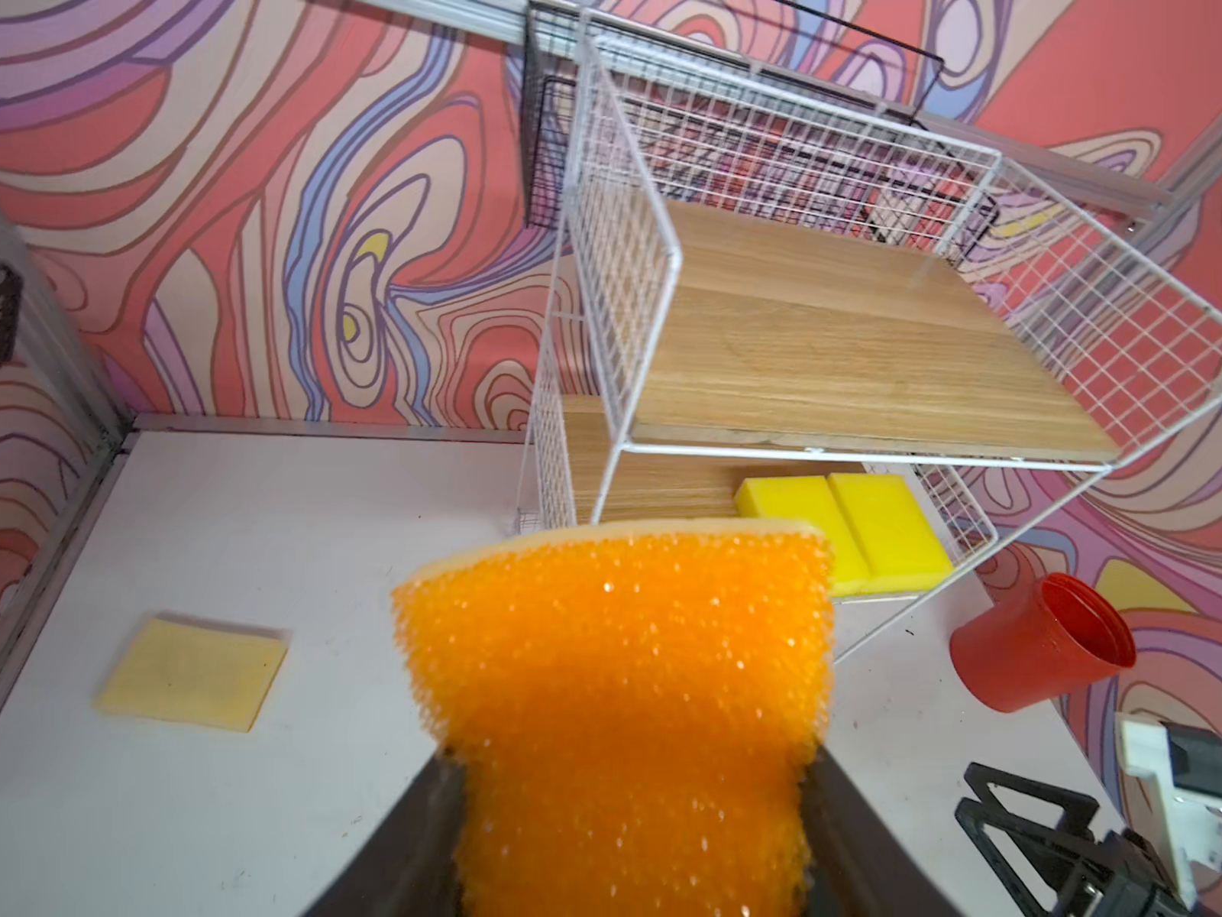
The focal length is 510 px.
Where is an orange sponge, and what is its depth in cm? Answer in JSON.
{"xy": [621, 670], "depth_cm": 7.5}
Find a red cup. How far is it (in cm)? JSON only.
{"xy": [1054, 638], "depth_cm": 56.3}
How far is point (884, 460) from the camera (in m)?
0.24
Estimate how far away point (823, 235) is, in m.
0.37
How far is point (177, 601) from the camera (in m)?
0.50
